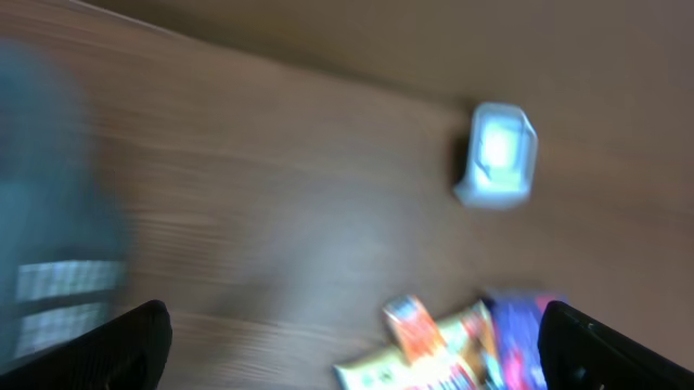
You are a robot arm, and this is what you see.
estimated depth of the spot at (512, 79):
53cm.
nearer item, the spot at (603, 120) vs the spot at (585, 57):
The spot at (585, 57).
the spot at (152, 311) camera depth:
9cm.
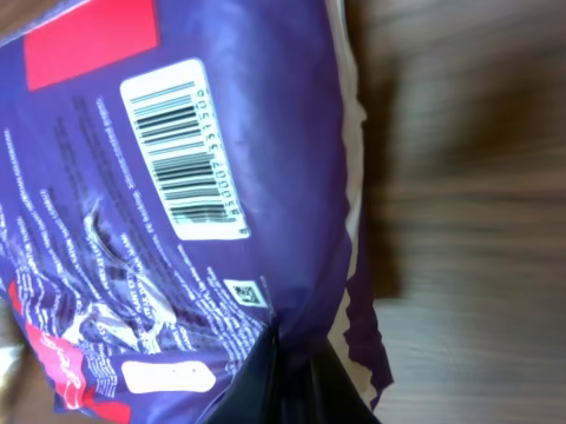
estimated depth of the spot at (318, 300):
9cm.
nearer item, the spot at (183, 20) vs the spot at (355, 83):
The spot at (183, 20).
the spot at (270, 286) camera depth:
10cm.
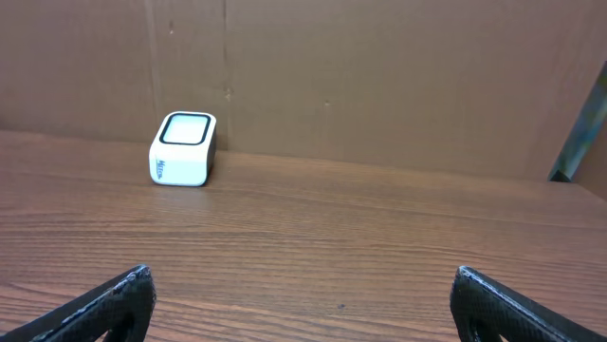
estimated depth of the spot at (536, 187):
61cm.
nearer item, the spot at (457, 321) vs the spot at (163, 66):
The spot at (457, 321).
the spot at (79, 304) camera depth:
7cm.
